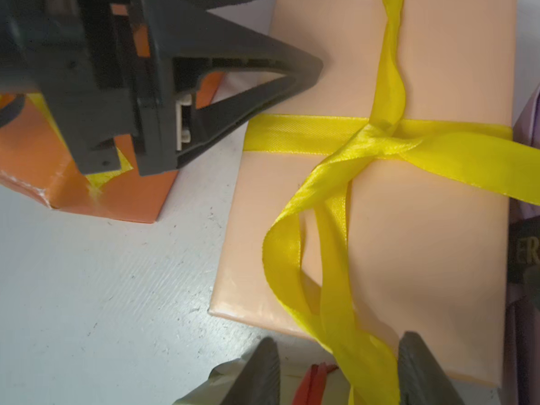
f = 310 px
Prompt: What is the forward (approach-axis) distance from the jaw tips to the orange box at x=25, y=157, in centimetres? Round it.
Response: It's 8 cm.

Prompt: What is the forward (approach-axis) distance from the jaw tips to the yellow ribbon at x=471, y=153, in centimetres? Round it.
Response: It's 5 cm.

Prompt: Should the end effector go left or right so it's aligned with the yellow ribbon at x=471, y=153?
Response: The yellow ribbon at x=471, y=153? right.

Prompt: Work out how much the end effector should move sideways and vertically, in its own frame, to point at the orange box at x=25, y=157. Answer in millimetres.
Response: The alignment correction needed for the orange box at x=25, y=157 in the tool frame is 158 mm to the left and 24 mm up.

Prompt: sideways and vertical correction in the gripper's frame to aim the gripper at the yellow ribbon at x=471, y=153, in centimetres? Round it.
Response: Aligning the claw with the yellow ribbon at x=471, y=153 in the end effector's frame takes 6 cm to the right and 4 cm up.

